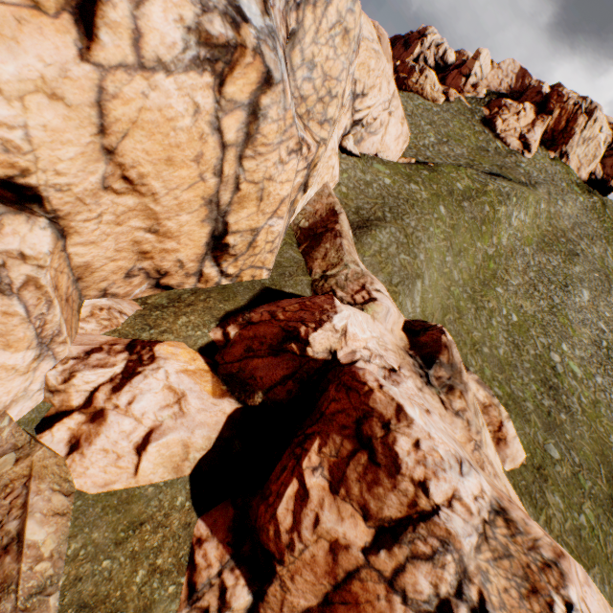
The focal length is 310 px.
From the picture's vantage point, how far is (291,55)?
40.3 feet

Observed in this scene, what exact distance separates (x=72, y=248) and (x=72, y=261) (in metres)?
0.60

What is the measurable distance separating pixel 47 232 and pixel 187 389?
284 inches

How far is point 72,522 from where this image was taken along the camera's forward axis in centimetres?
952

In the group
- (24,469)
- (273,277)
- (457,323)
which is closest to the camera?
(24,469)

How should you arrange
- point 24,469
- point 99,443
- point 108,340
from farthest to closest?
point 108,340, point 99,443, point 24,469

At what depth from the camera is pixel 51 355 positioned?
424 inches

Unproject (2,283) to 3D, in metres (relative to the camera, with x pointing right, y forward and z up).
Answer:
(-9.07, 9.14, 0.70)

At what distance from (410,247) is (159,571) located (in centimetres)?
2595

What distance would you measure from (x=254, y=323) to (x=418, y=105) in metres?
61.2

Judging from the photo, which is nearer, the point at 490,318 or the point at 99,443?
the point at 99,443

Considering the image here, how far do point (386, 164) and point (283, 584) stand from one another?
117ft

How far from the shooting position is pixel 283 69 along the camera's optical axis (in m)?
10.6

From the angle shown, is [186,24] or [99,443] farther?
[99,443]

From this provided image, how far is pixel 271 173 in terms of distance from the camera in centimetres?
1353

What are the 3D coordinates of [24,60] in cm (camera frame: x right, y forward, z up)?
(-637, 692, 555)

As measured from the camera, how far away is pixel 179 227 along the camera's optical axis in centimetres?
1300

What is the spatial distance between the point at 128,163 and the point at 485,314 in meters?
33.3

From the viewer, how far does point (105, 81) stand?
7.95 m

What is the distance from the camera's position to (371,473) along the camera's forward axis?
10852 millimetres

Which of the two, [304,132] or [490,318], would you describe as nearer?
[304,132]

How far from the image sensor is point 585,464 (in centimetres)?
2475

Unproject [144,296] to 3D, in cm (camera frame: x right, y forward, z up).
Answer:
(-828, 1563, 51)
